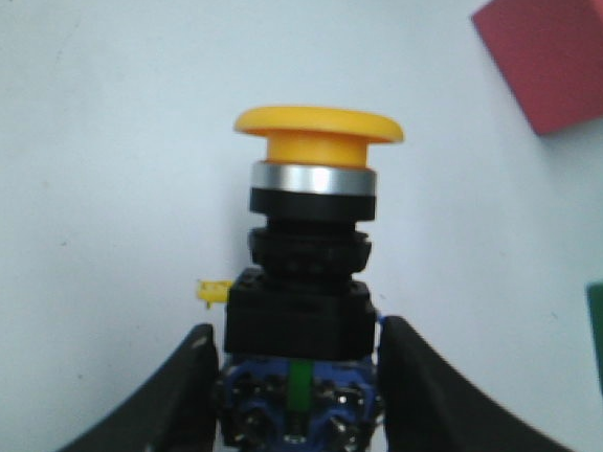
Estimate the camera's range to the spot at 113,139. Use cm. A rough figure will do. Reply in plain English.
The camera's distance to the spot at 113,139 comes out to 19 cm.
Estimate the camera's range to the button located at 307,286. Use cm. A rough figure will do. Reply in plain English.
The camera's distance to the button located at 307,286 comes out to 11 cm.
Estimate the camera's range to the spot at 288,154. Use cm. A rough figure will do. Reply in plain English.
The camera's distance to the spot at 288,154 comes out to 10 cm.
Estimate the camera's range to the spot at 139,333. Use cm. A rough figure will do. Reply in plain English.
The camera's distance to the spot at 139,333 comes out to 19 cm.
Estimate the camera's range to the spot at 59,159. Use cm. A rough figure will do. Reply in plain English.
The camera's distance to the spot at 59,159 comes out to 18 cm.
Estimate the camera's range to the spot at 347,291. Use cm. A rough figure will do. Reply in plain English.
The camera's distance to the spot at 347,291 comes out to 11 cm.
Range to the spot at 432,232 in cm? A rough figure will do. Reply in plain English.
Seen from the camera, the spot at 432,232 lies at a depth of 22 cm.
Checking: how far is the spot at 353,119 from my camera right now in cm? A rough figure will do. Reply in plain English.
The camera is separated from the spot at 353,119 by 10 cm.
